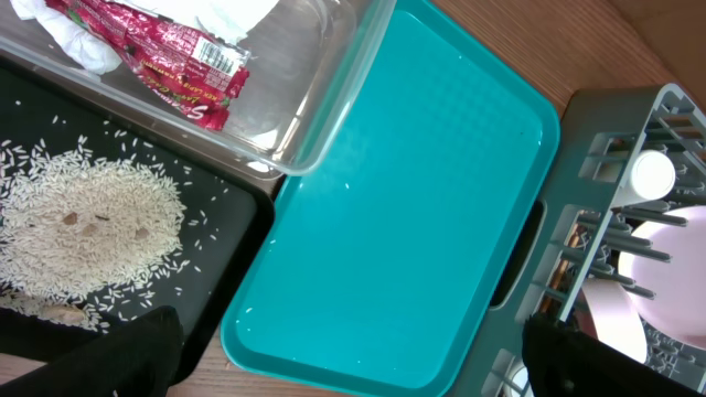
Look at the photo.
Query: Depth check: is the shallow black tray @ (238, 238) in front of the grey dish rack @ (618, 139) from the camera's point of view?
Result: Yes
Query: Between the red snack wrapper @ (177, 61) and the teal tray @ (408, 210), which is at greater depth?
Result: It's the teal tray.
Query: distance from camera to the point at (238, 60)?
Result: 27.9 centimetres or so.
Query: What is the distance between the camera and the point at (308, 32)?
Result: Roughly 33.4 centimetres from the viewpoint.
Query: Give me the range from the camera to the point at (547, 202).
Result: Somewhere near 45.2 centimetres.
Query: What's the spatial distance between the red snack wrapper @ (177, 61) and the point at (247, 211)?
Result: ~14.0 centimetres
